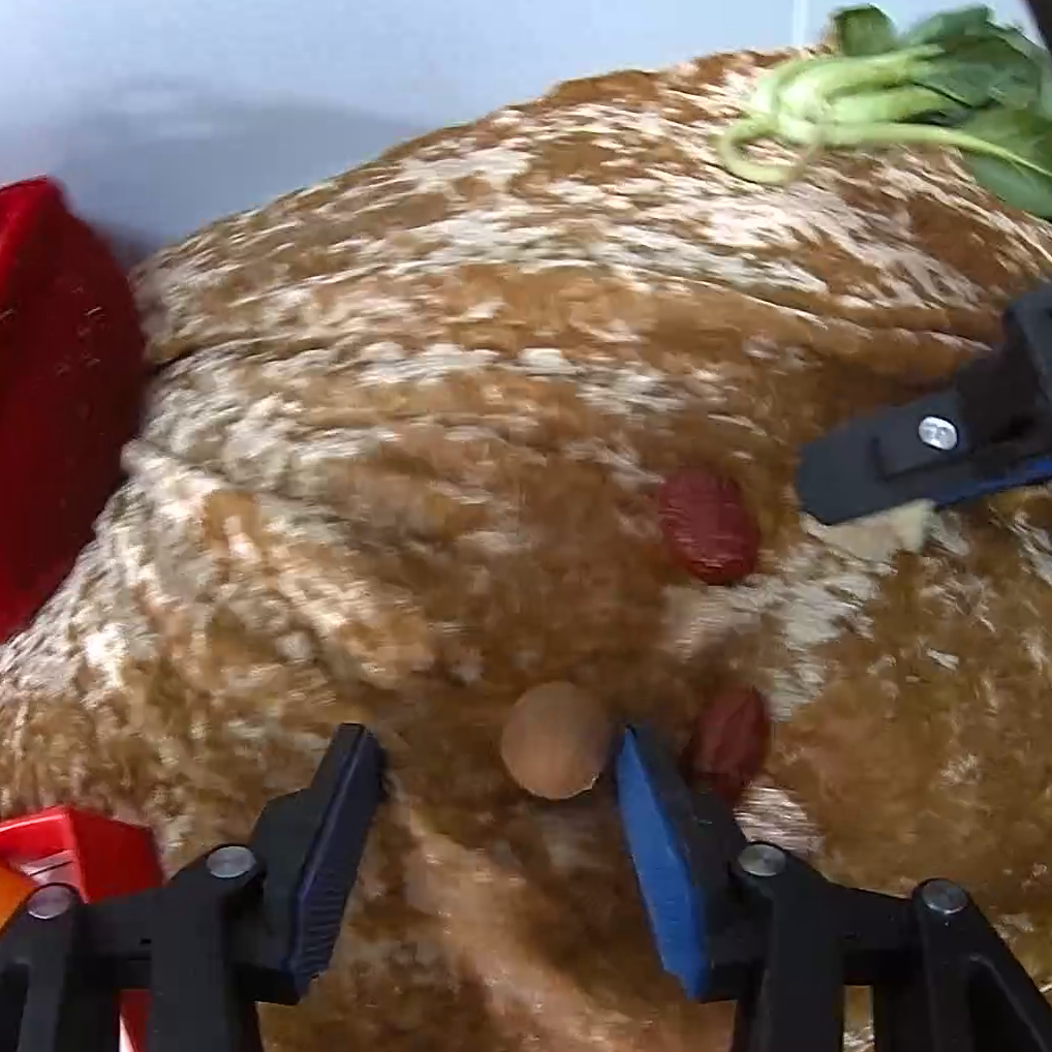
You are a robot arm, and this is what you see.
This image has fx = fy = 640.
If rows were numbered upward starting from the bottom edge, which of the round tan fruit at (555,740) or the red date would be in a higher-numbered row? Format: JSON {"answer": "the red date"}
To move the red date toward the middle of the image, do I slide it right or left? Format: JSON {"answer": "left"}
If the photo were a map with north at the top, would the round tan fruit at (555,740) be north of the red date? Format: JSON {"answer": "no"}
